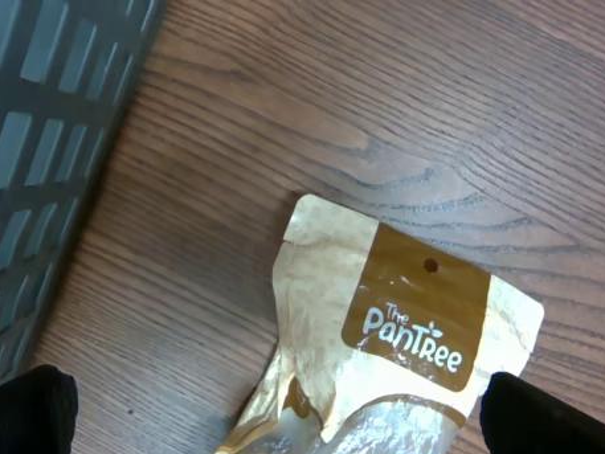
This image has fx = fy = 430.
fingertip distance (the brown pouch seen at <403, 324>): 13.1 centimetres
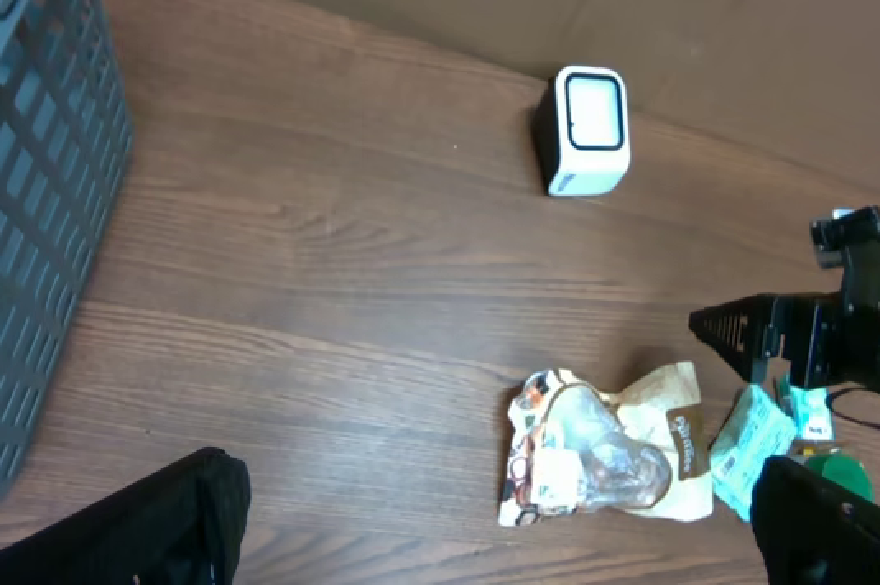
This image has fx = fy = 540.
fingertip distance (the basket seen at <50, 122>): 34.8 centimetres
